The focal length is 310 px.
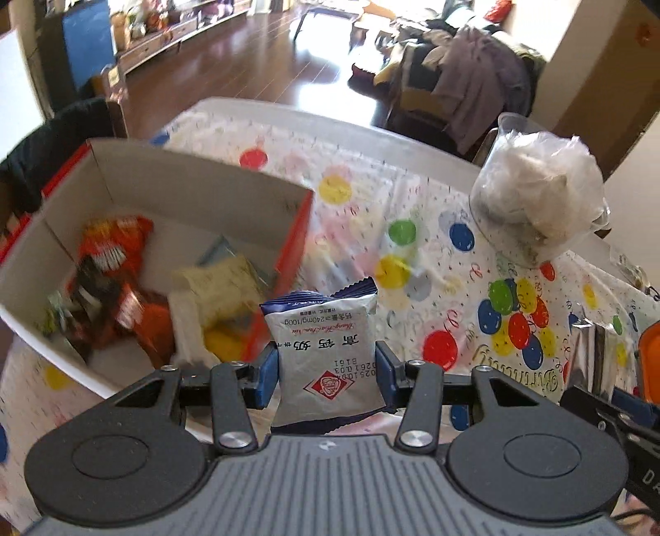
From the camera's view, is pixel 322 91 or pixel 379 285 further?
pixel 322 91

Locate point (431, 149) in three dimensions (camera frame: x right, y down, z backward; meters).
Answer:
(0.194, -0.232, -0.513)

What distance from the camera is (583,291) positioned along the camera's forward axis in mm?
413

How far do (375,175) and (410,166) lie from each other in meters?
0.075

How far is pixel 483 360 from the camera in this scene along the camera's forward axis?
0.320 meters

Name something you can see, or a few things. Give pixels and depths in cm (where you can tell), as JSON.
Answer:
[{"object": "foil packet", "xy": [594, 354]}, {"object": "red cardboard box", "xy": [295, 230], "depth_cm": 23.3}]

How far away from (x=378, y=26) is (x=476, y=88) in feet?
8.645

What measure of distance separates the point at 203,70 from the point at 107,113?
7.010 ft

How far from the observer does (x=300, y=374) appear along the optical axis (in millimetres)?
140

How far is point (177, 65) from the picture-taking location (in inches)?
79.83

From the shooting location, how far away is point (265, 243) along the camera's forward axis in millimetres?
331

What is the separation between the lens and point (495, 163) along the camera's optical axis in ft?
1.236

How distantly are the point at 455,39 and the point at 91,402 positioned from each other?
80.46 inches

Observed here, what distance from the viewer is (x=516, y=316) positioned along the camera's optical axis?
360 mm

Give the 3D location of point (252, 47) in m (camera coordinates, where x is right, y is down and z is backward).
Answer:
(-0.725, -2.242, -2.373)

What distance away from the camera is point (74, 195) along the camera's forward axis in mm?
257

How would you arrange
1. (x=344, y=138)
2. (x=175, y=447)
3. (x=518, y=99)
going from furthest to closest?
(x=518, y=99)
(x=344, y=138)
(x=175, y=447)

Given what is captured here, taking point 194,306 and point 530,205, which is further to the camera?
point 530,205
